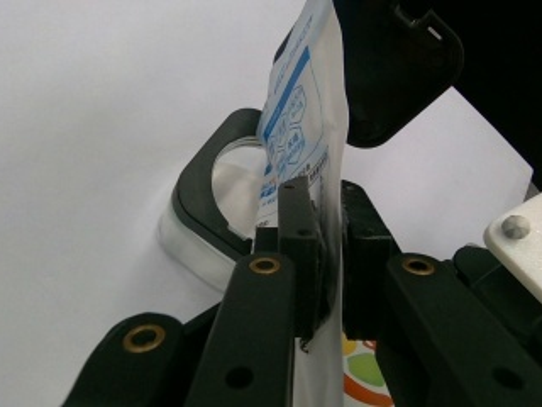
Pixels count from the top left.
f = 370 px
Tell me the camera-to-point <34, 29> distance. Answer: 9.8 in
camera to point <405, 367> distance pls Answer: 2.8 in
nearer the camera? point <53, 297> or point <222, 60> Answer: point <53, 297>
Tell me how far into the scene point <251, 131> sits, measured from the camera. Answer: 7.5 in
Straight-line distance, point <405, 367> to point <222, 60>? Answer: 11.2 in
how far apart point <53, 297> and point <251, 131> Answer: 5.5 in
